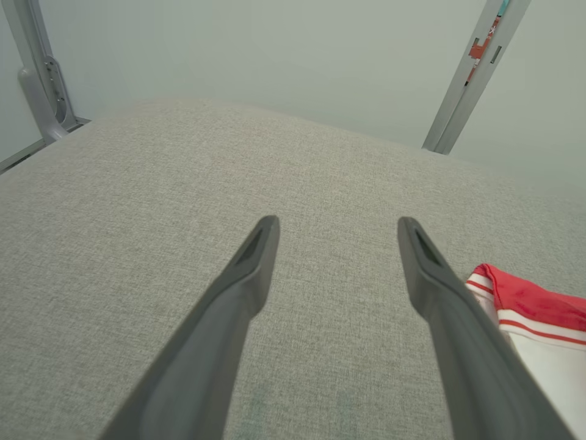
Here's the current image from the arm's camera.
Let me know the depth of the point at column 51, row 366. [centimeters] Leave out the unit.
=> 17.1
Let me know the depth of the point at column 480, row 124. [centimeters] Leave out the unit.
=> 65.2
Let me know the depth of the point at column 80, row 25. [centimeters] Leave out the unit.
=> 72.9
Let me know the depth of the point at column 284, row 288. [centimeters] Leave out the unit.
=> 21.6
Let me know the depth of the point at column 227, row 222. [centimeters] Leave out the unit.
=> 25.5
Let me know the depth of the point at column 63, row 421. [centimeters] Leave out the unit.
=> 15.5
